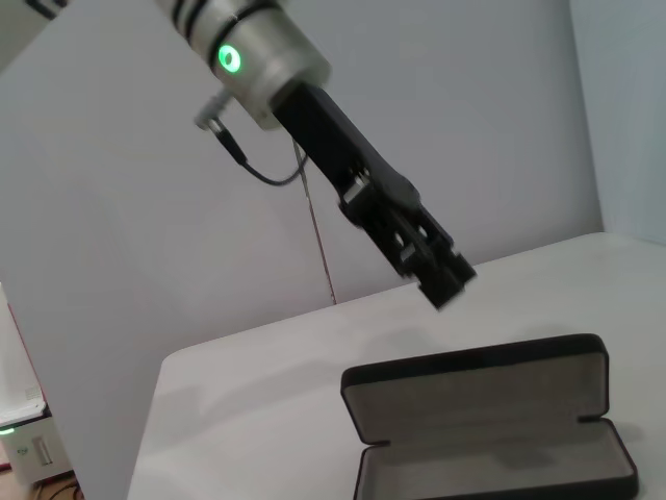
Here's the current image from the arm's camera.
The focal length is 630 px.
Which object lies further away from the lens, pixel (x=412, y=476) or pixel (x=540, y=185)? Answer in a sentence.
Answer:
Of the two, pixel (x=412, y=476) and pixel (x=540, y=185), the farther is pixel (x=540, y=185).
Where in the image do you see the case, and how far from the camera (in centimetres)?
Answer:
(x=489, y=439), 41.9 cm
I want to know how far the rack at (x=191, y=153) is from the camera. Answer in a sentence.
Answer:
I'd need a view that shows the rack, and this one doesn't.
